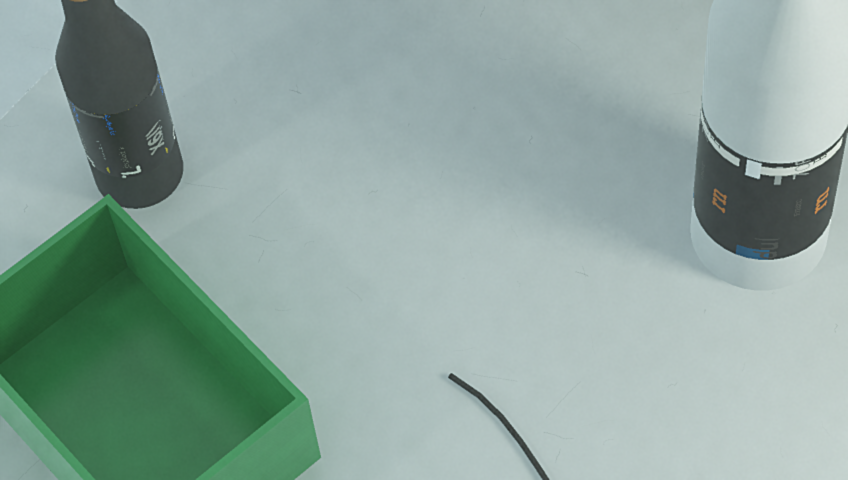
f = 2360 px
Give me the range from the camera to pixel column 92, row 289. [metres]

1.52

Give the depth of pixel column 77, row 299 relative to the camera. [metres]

1.52

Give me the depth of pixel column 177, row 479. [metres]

1.46

